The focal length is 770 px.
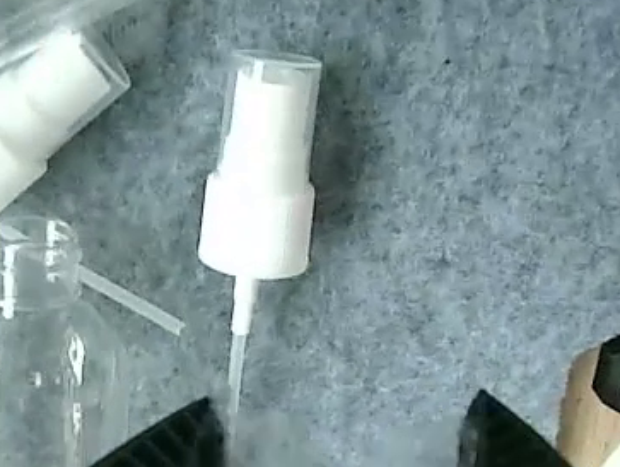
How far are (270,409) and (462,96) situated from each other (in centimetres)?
8.5

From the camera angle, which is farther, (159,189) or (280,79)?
(159,189)

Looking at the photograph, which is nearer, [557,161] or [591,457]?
[557,161]

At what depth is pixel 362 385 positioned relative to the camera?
186 mm

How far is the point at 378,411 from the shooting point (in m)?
0.19

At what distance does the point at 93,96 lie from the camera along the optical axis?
147mm

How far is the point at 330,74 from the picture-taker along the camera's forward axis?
0.16 m

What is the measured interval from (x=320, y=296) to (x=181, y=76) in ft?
0.19

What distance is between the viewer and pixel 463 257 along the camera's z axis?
17.5cm

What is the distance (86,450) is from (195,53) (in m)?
0.10

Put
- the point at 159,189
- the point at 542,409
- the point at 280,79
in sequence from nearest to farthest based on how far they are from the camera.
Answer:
the point at 280,79 < the point at 159,189 < the point at 542,409

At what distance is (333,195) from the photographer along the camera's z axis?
169mm

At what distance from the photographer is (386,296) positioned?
0.583 feet

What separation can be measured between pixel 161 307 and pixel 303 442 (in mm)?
51

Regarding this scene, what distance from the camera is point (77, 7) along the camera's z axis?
0.502ft

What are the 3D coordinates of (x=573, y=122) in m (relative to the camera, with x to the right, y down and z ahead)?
(0.054, -0.022, 0.166)

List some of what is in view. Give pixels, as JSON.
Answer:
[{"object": "small capless clear bottle", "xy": [38, 380]}]

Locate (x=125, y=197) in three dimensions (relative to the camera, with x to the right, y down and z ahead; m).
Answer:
(-0.040, -0.008, 0.167)
